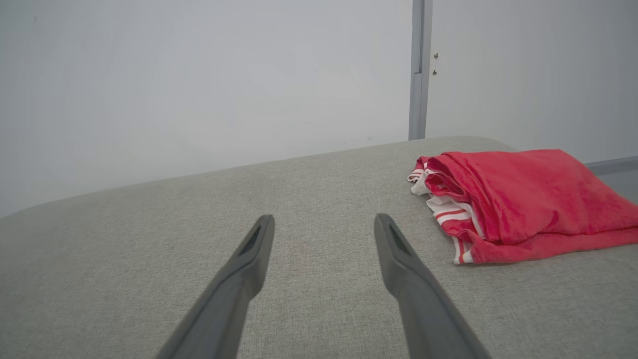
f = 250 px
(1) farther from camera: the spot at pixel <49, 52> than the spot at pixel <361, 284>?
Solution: yes
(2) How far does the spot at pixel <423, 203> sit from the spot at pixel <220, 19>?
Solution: 52.5 cm
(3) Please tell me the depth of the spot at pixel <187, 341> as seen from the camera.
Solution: 5.8 cm
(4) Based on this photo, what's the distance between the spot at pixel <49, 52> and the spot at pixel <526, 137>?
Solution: 124.3 cm
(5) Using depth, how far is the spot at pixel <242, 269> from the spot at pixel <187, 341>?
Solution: 2.7 cm
